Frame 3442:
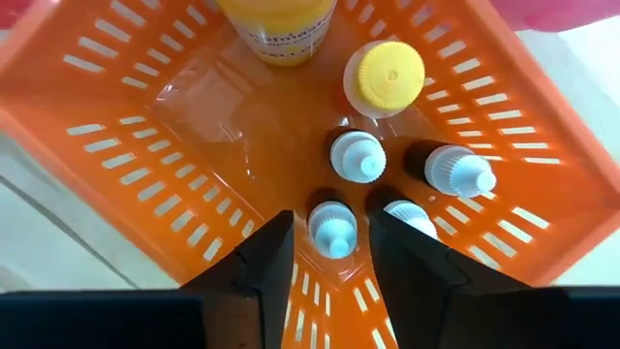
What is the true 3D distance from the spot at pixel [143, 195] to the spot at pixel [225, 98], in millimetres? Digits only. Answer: 56
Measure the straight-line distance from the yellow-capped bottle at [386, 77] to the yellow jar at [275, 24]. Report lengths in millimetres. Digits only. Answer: 28
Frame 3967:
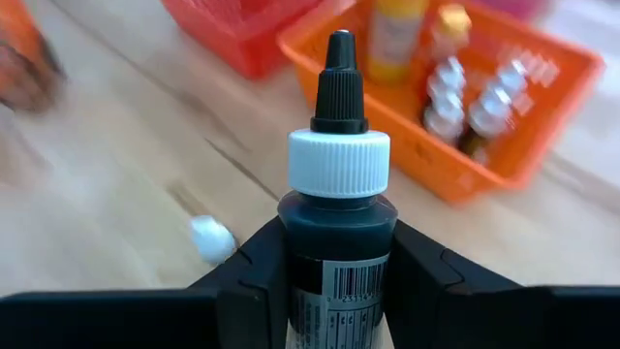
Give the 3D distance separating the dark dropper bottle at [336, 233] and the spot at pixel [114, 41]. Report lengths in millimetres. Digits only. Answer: 320
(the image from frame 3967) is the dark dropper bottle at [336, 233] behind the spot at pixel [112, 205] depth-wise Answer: no
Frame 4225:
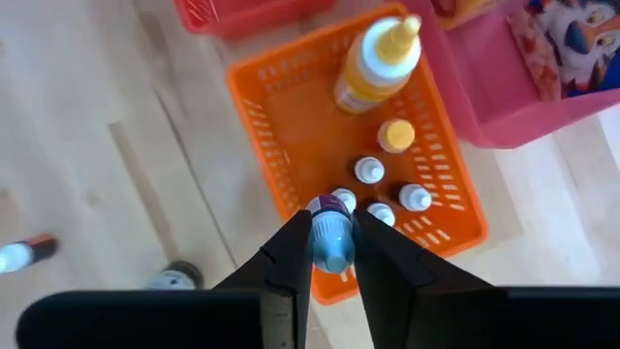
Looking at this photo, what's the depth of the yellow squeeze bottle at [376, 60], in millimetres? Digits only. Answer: 141
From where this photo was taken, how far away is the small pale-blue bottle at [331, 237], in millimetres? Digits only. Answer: 98
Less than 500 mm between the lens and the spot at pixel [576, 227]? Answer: yes
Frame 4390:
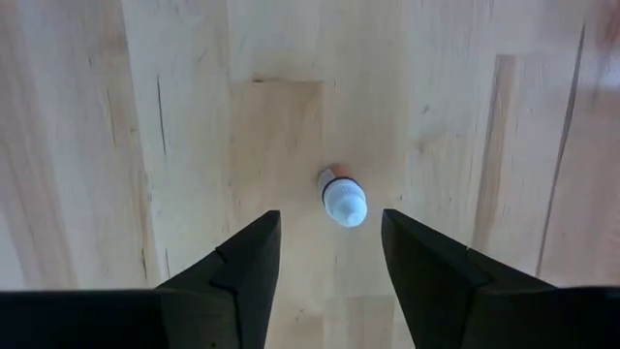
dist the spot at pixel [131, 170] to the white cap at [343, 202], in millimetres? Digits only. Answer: 108
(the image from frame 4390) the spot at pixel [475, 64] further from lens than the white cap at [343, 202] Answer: yes
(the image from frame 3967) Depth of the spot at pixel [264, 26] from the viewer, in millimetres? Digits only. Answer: 211
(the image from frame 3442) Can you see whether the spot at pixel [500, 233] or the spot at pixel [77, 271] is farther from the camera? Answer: spot at pixel [77, 271]
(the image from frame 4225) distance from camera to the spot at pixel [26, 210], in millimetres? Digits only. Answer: 238
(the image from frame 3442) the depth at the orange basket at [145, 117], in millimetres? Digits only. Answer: 129
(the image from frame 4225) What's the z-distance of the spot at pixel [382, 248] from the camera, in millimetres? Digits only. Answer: 77
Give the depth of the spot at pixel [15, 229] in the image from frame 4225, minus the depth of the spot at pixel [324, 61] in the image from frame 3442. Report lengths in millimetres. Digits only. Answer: 105
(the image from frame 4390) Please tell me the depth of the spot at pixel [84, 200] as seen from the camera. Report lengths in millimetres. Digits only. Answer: 159
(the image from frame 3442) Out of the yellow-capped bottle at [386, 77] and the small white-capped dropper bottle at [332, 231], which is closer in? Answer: yellow-capped bottle
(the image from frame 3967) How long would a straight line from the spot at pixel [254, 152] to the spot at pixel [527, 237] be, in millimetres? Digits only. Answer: 181
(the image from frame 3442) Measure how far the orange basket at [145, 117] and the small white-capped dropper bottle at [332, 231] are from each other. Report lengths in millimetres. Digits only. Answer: 90
